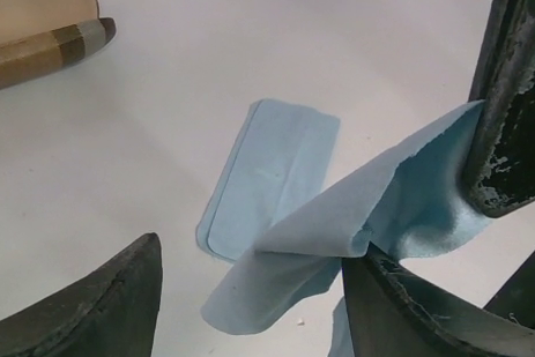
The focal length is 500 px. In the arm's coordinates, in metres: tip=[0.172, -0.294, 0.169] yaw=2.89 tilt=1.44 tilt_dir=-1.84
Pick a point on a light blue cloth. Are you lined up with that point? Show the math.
Light blue cloth: pixel (395, 207)
Spot straight below the gripper: (245, 264)
Offset right in the image: about 0.030 m
Offset up in the image: about -0.005 m, ignoring height (the point only appears above the landing spot because of the viewpoint)
Image right, in the arm's axes = (cos(yaw), sin(yaw)) = (cos(2.89), sin(2.89)) = (-0.969, 0.249)
Image up, in the arm's axes = (-sin(yaw), cos(yaw)) = (-0.249, -0.969)
Move = offset right * image right + offset up * image up = 0.030 * (-0.969, 0.249) + (-0.005) * (-0.249, -0.969) = (-0.028, 0.012) m
New position = tip + move = (0.172, -0.294) + (-0.028, 0.012) = (0.144, -0.282) m
Distance to move = sqrt((-0.028)^2 + 0.012^2) = 0.030 m
Lined up (within 0.02 m)? 0.030 >= 0.02, so no
